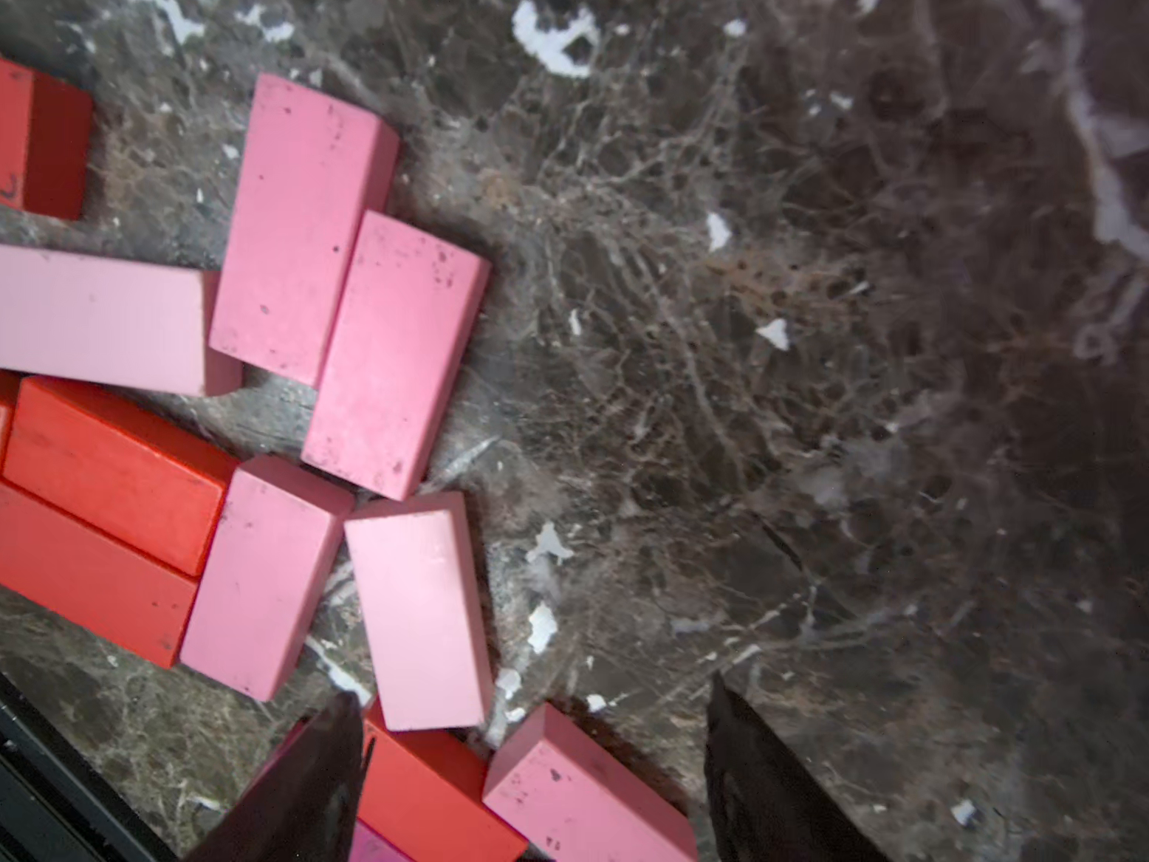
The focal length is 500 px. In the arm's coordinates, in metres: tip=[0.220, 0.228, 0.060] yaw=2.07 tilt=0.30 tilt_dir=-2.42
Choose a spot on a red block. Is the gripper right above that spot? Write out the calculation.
Red block: at (435, 781)
Spot straight below the gripper: (546, 586)
Error right in the picture ≈ -0.030 m
Error up in the picture ≈ -0.052 m
Picture right, in the arm's axes = (cos(yaw), sin(yaw)) = (cos(2.07), sin(2.07)) = (-0.479, 0.878)
Picture up, in the arm's axes = (-sin(yaw), cos(yaw)) = (-0.878, -0.479)
Move = error right · picture right + error up · picture up = -0.030 · (-0.479, 0.878) + (-0.052) · (-0.878, -0.479) = (0.060, -0.001) m
Target = tip + move = (0.220, 0.228) + (0.060, -0.001) = (0.280, 0.227) m
Length of the move = √(0.060² + (-0.001)²) = 0.060 m
Lined up (within 0.02 m)? 0.060 ≥ 0.02, so no
